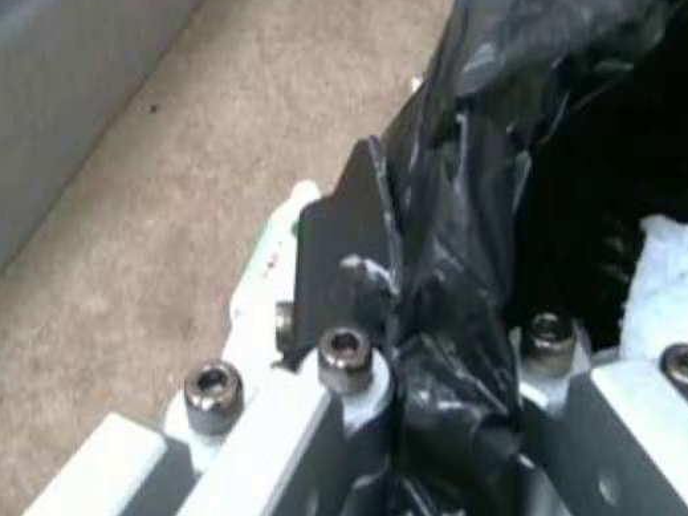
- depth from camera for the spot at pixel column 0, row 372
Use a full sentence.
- The estimated depth of the spot at pixel column 0, row 372 from the camera is 54.4 cm.
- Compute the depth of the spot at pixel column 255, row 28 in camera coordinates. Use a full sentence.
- The camera is separated from the spot at pixel column 255, row 28 by 82.4 cm.
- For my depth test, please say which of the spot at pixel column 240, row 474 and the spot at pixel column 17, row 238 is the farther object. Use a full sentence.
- Measured from the camera, the farther of the spot at pixel column 240, row 474 and the spot at pixel column 17, row 238 is the spot at pixel column 17, row 238.
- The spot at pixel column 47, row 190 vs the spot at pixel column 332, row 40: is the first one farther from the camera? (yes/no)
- no
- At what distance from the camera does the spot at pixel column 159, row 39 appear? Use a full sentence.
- The spot at pixel column 159, row 39 sits 76.4 cm from the camera.
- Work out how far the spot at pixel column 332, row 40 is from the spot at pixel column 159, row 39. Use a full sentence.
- The spot at pixel column 332, row 40 and the spot at pixel column 159, row 39 are 21.3 cm apart.
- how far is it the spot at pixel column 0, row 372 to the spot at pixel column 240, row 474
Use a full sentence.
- The estimated distance from the spot at pixel column 240, row 474 to the spot at pixel column 0, row 372 is 54.3 cm.
